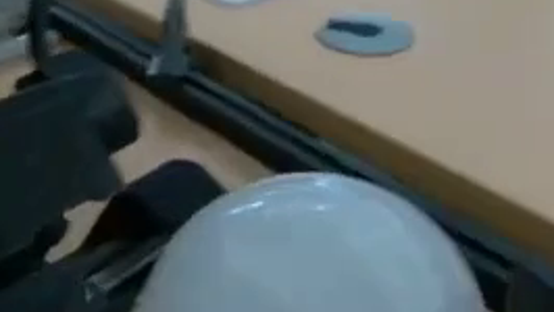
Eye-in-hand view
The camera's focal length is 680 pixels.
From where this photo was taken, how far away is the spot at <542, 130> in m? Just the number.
0.403
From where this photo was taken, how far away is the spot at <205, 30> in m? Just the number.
0.508
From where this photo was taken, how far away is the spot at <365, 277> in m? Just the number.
0.103
